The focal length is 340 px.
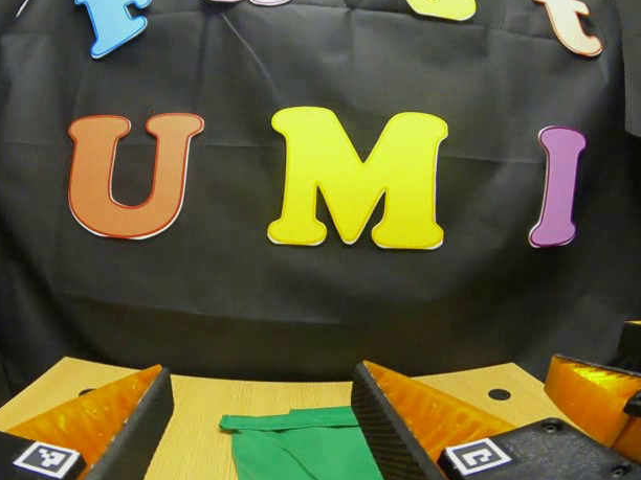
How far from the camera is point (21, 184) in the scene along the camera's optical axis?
0.497 metres

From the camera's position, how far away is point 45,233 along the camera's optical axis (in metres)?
0.526

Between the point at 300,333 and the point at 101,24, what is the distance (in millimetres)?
881

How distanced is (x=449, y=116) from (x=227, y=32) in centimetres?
49.1

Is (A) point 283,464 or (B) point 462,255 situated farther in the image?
(B) point 462,255

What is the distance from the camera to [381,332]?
0.660 meters

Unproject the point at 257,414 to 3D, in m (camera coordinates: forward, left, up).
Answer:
(0.506, 0.098, -0.349)

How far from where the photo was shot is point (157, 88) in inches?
20.82

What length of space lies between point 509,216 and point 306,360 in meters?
0.550

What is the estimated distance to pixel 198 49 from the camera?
528 mm

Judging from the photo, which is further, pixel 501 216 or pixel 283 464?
pixel 501 216

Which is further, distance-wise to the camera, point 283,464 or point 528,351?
point 528,351

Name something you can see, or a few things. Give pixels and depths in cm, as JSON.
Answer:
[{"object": "green shirt", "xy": [306, 464], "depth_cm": 37.9}]

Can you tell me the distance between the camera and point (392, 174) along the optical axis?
613 mm

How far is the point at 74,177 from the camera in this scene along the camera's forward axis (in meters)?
0.523

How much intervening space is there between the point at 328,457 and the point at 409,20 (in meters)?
0.943

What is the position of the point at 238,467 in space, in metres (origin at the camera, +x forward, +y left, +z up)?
(0.360, 0.098, -0.369)

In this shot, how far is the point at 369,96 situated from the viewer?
23.19 inches
